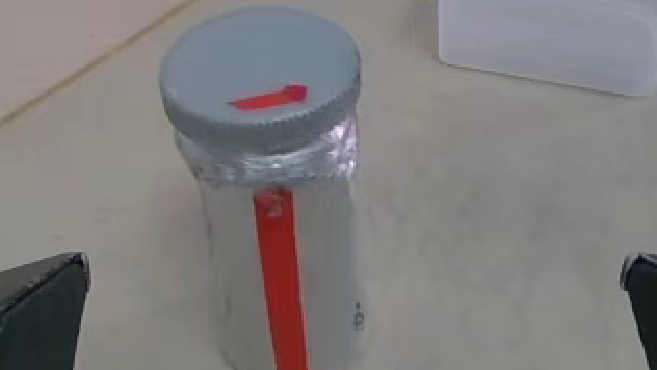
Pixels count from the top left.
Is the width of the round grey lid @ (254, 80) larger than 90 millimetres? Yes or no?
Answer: No.
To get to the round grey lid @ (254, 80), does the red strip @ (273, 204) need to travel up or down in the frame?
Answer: Up.
